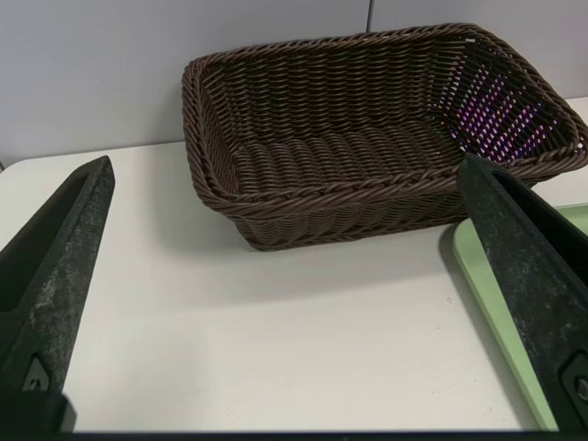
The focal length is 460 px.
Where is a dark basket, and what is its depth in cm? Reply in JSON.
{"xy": [362, 132], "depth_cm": 49.0}
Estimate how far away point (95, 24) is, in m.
0.42
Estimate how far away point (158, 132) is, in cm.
50.5
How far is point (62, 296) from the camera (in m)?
0.09
